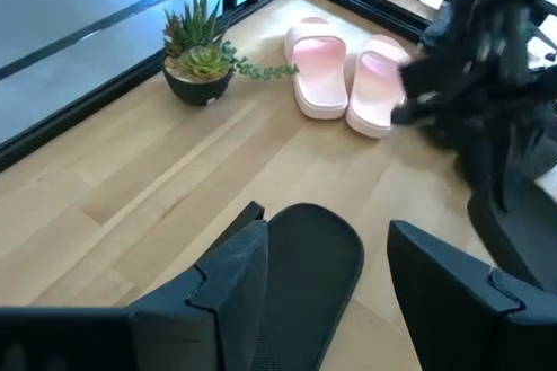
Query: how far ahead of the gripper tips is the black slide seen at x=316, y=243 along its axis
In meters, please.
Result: Approximately 0.137 m.
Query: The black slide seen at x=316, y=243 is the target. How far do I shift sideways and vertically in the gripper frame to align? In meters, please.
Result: Right 0.012 m, down 0.085 m.
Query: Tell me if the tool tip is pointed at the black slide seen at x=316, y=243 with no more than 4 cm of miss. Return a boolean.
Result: False
